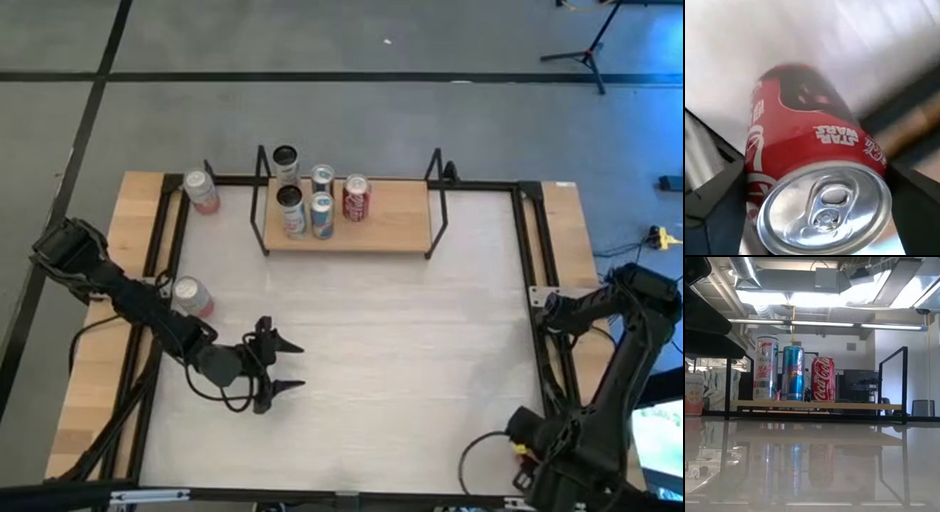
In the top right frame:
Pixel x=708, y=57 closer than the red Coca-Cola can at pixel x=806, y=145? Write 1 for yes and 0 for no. 0
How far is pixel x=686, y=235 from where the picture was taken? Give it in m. 0.045 metres.
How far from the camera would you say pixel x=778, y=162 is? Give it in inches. 3.3 inches.
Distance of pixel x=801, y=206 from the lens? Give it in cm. 9.0 centimetres.
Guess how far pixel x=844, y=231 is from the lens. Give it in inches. 3.9 inches.
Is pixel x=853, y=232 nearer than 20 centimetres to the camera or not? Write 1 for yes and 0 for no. 1
